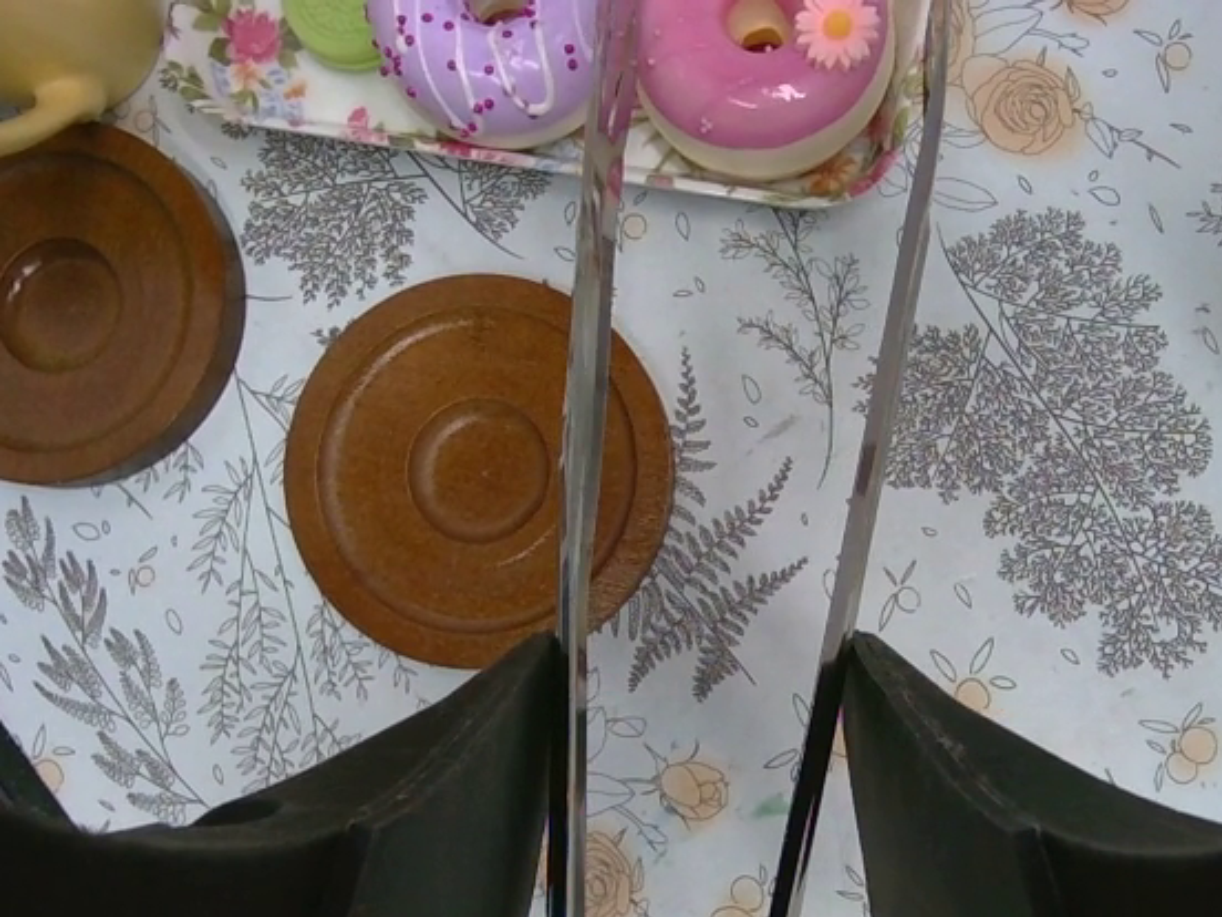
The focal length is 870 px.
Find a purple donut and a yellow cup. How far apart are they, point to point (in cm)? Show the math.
Purple donut: at (503, 83), depth ≈ 21.9 cm
Yellow cup: at (76, 56), depth ≈ 23.9 cm
Difference across the image ≈ 12.5 cm
Depth difference = 23.9 − 21.9 = 2.0 cm
Straight-line distance = √(difference across the image² + depth difference²) = √(12.5² + 2.0²) = 12.7 cm
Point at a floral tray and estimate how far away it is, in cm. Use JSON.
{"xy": [233, 60], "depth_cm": 25.9}
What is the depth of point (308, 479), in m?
0.24
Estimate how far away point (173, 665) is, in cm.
25.7
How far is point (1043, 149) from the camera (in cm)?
24.2
